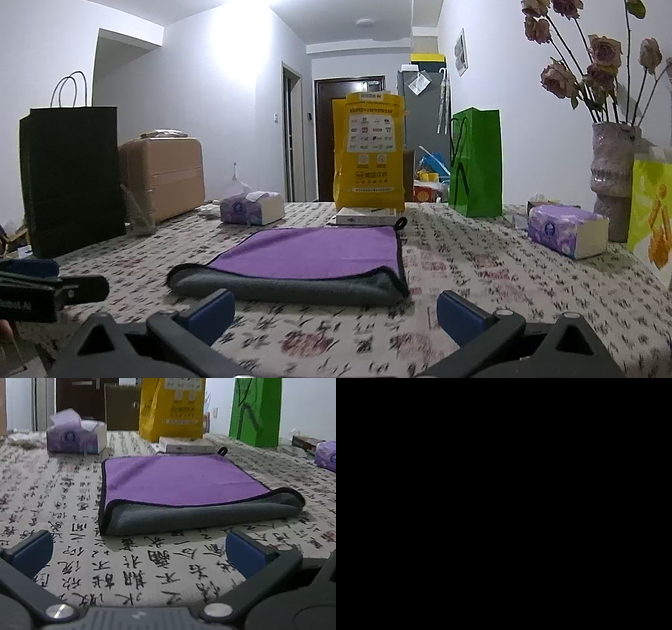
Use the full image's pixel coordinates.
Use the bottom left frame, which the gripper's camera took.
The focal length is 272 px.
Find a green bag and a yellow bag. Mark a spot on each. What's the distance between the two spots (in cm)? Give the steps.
Green bag: at (255, 404), depth ≈ 78.6 cm
Yellow bag: at (175, 390), depth ≈ 73.1 cm
Difference across the image ≈ 26.5 cm
Depth difference = 78.6 - 73.1 = 5.5 cm
Total distance = sqrt(difference across the image^2 + depth difference^2) = sqrt(26.5^2 + 5.5^2) = 27.1 cm
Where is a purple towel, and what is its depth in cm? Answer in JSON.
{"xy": [177, 475], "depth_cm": 49.2}
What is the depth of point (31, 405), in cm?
344.9
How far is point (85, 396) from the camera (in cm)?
470.3
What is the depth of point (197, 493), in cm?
41.8
